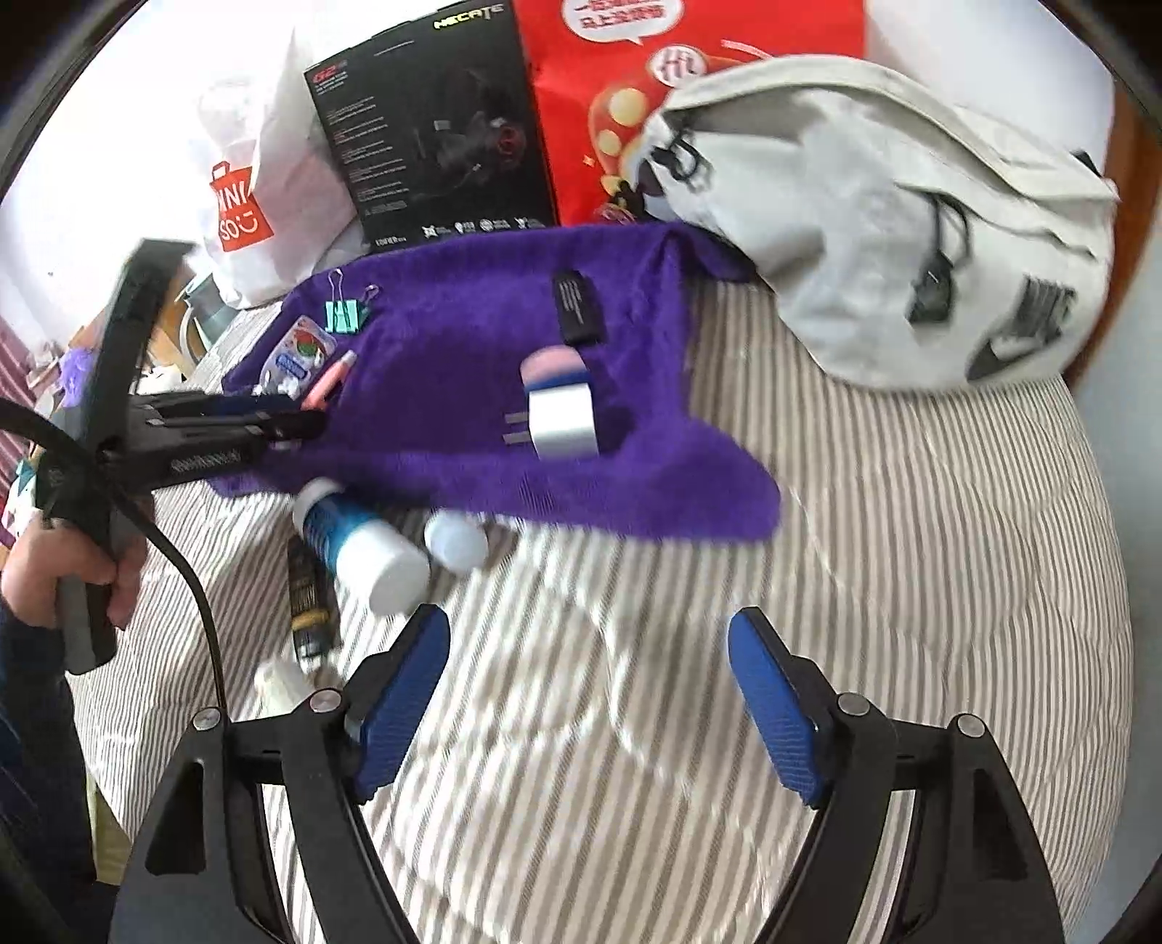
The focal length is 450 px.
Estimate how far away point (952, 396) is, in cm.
21.2
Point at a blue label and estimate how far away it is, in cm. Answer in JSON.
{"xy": [332, 524], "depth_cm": 17.7}
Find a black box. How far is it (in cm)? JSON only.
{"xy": [436, 137], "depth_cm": 26.5}
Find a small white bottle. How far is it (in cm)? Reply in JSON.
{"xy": [455, 541], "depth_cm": 18.0}
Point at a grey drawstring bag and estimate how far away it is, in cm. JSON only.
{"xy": [908, 218], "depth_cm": 13.0}
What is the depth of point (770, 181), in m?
0.17
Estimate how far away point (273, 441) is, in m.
0.18
